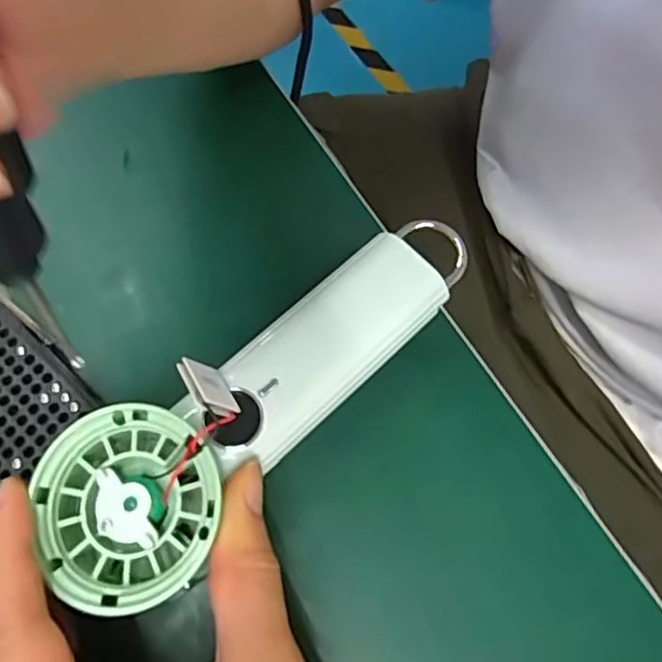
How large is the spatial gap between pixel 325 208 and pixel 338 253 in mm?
25

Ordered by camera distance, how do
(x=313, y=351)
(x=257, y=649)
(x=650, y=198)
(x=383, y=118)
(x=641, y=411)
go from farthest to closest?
(x=383, y=118)
(x=641, y=411)
(x=650, y=198)
(x=313, y=351)
(x=257, y=649)

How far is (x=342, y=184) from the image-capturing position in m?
0.314

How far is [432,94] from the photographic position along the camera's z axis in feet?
1.715

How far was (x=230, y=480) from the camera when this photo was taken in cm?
21.7

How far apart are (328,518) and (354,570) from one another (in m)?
0.023

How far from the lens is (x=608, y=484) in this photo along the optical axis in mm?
418

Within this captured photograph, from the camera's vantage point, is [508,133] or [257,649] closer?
[257,649]

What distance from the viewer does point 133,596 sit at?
19.8cm

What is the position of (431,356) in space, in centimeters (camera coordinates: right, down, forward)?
(4.3, 0.8, 28.0)

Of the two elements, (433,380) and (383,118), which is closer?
(433,380)

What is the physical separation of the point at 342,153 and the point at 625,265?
24.6 centimetres

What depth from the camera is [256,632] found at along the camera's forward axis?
0.628ft

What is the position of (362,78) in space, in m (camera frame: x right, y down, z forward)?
(0.067, -0.566, 1.302)

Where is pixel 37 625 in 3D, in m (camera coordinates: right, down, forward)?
(-0.082, 0.080, 0.177)

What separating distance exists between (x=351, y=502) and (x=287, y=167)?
0.163m

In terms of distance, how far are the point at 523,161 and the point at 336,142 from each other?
17.8cm

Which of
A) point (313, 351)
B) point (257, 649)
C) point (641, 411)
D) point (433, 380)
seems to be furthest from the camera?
point (641, 411)

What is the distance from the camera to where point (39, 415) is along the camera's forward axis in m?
0.252

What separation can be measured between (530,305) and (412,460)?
0.194 metres

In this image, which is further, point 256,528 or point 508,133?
point 508,133

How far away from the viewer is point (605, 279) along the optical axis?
349 millimetres

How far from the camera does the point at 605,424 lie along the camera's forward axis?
1.391ft
